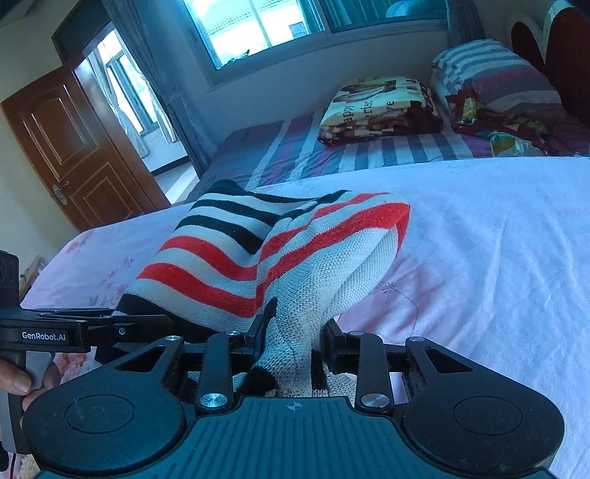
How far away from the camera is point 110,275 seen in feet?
1.308

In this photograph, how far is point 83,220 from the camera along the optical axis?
173.2 centimetres

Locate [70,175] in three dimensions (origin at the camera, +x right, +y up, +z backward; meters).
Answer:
(-1.823, 0.640, -1.584)

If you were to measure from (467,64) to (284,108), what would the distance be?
1.132m

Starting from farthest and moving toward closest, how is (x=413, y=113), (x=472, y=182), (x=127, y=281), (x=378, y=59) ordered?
(x=378, y=59), (x=413, y=113), (x=127, y=281), (x=472, y=182)

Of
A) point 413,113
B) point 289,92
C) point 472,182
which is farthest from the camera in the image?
point 289,92

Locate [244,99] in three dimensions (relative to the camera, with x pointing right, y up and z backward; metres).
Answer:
(-0.341, 1.023, -1.572)

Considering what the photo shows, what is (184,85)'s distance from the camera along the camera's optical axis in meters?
1.506

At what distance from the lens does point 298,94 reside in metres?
1.496

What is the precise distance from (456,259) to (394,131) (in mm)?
931

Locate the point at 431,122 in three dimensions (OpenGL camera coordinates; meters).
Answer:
(0.526, 0.515, -0.879)

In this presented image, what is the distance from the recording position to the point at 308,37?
1.275 meters

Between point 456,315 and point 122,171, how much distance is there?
2.661 meters

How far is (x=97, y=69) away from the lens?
7.482ft

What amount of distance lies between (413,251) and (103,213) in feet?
8.044

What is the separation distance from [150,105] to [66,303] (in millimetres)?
3994

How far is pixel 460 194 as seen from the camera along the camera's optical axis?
0.262 m

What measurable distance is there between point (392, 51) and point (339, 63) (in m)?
0.331

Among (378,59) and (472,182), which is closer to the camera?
(472,182)

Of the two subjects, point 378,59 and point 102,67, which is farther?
point 102,67

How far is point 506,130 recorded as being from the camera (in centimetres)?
71.8

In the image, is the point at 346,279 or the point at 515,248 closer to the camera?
the point at 346,279

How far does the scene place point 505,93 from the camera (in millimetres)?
685
